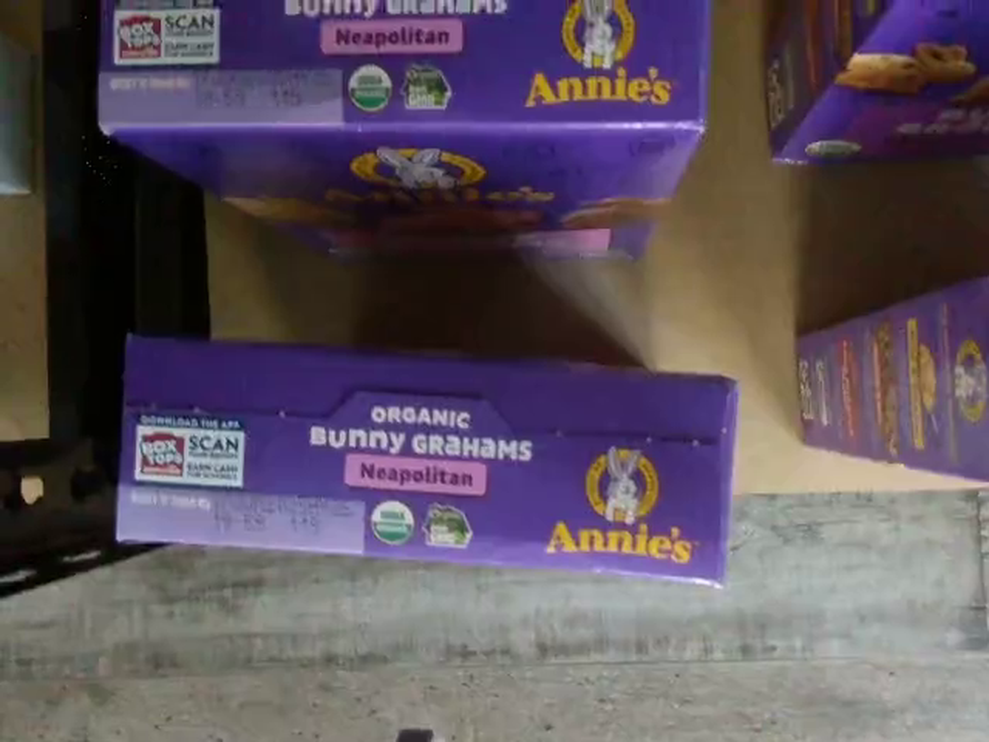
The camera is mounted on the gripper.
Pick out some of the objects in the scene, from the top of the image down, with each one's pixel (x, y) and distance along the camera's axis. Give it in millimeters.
- purple cracker box: [847, 79]; 293 mm
- purple cracker box: [343, 124]; 208 mm
- purple cracker box: [907, 384]; 258 mm
- purple cracker box: [553, 466]; 202 mm

